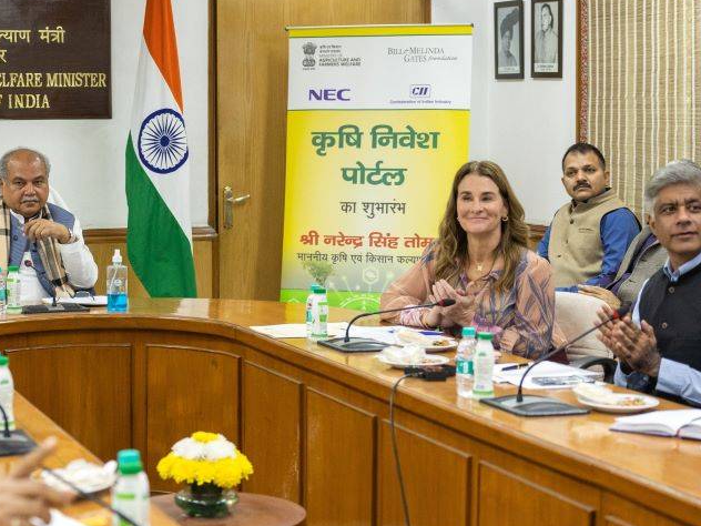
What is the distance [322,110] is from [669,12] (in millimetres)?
1985

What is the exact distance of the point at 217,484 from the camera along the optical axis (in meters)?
3.47

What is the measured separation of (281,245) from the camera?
7.80 metres

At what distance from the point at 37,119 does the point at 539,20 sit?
115 inches

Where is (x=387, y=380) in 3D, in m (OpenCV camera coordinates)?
(0.11, 0.34, 3.77)

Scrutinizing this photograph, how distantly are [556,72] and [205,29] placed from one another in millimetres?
2031

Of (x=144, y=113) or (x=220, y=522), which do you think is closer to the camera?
(x=220, y=522)

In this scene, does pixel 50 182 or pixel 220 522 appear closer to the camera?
pixel 220 522

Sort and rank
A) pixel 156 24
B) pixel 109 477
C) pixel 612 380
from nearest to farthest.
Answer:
pixel 109 477, pixel 612 380, pixel 156 24

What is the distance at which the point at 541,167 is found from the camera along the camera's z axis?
7.64m

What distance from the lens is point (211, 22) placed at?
24.6 feet

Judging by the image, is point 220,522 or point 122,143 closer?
point 220,522

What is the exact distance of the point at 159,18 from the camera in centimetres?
708

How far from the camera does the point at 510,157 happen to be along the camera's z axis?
7930mm

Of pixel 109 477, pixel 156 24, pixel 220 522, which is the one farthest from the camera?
pixel 156 24

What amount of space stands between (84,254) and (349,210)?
2.13 metres

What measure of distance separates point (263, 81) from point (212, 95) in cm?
33

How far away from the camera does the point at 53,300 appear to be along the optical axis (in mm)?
5441

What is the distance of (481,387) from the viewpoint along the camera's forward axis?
349 cm

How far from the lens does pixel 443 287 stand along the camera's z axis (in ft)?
14.5

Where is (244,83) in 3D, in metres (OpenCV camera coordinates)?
(-0.62, -1.05, 7.62)

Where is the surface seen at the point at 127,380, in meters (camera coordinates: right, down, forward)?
(-0.89, 0.47, 5.23)

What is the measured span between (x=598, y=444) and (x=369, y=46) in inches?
182
